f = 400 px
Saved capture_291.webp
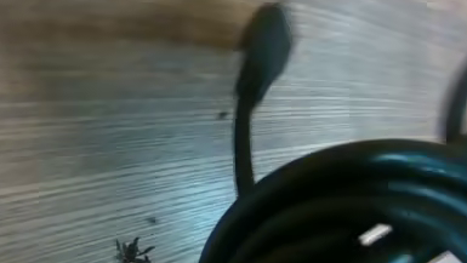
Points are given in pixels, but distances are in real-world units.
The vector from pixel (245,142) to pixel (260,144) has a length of 1.6 cm.
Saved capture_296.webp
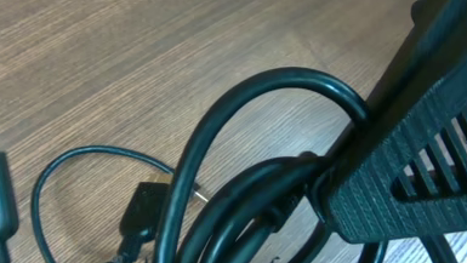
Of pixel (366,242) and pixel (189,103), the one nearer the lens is pixel (366,242).
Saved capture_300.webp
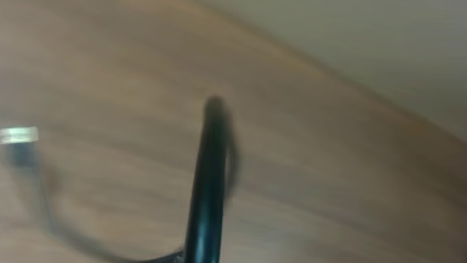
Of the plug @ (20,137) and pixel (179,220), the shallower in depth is the plug @ (20,137).
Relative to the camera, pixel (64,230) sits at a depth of 35.4 cm.
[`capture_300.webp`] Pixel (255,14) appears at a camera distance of 54.7 cm.
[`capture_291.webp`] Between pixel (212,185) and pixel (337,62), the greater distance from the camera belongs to pixel (337,62).
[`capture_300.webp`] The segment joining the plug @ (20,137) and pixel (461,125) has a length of 73.4 cm.
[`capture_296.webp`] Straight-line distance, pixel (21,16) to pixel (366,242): 34.0 cm.
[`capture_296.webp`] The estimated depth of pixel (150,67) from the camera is 35.0 cm.
